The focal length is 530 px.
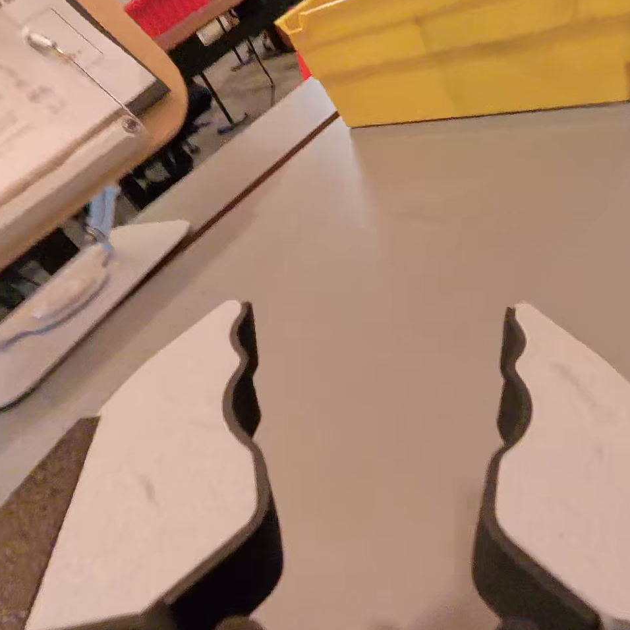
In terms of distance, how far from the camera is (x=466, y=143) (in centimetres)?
37.5

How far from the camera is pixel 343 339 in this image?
27.9 cm

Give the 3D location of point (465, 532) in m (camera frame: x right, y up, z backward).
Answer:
(0.051, -0.073, -0.168)

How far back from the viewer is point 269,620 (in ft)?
0.60

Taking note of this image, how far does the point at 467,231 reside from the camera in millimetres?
295

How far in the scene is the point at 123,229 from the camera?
60.5 centimetres

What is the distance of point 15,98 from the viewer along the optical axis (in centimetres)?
40.4

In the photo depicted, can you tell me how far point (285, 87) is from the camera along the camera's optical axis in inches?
158.02

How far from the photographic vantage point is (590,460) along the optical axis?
7.5 centimetres

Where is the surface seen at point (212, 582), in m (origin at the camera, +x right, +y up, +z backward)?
(-0.012, -0.033, -0.065)

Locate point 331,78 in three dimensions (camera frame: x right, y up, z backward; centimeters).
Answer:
(1.9, 20.1, -47.1)

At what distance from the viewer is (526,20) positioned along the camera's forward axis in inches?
12.38
